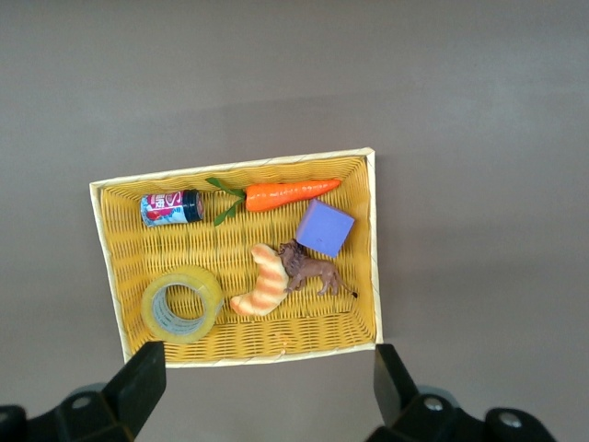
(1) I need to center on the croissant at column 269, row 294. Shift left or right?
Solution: left
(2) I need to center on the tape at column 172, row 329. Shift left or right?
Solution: left
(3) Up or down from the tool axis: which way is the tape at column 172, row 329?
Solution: down
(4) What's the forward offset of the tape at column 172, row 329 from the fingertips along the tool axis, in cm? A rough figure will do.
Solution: 36
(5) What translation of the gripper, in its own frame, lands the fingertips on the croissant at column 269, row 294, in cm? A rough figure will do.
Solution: 3 left / 9 down / 36 forward
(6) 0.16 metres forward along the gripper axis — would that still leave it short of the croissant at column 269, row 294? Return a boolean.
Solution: True
